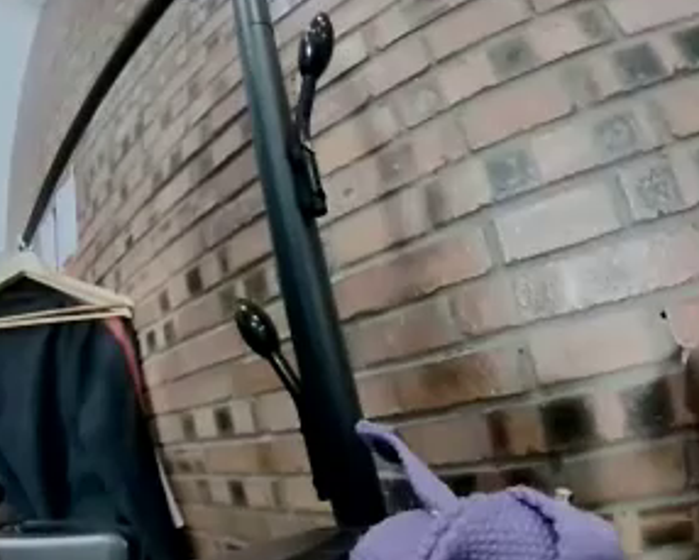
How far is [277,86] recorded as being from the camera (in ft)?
0.686

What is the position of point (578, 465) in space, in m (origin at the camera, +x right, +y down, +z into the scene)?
(0.214, 0.169, 0.282)

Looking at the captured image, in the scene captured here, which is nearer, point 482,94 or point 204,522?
point 482,94

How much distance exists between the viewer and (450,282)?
0.370 meters

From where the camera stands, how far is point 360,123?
0.449 meters

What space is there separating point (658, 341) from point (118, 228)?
1.002 m

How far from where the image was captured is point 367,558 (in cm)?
8.1

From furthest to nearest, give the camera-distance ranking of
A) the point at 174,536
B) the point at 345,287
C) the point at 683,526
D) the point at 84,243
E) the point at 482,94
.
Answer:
1. the point at 84,243
2. the point at 174,536
3. the point at 345,287
4. the point at 482,94
5. the point at 683,526

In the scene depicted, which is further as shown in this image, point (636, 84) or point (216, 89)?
point (216, 89)

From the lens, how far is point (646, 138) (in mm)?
276

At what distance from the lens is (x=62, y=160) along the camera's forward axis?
0.535 meters

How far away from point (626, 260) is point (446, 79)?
10.57 inches

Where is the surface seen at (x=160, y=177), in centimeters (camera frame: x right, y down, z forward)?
(-38.1, -21.4, 71.2)

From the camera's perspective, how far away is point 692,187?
0.251 m

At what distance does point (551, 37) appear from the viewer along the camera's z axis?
1.077ft

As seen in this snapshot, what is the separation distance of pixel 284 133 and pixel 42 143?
1.949m

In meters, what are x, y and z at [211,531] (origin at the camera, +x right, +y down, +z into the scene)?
(-0.269, 0.467, 0.581)

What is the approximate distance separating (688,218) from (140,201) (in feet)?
2.965

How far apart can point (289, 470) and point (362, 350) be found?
219mm

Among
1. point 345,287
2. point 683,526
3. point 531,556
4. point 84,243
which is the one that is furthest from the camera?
point 84,243

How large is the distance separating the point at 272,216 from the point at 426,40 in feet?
1.177

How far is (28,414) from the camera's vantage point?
549mm

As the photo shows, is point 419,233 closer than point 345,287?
Yes
